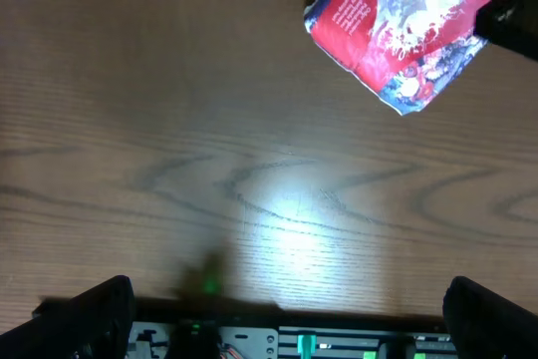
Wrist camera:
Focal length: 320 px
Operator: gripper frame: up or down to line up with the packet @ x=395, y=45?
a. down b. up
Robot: b
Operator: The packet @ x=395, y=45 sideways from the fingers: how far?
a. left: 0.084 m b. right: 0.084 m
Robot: b
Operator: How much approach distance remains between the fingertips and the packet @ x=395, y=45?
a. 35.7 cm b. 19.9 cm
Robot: b
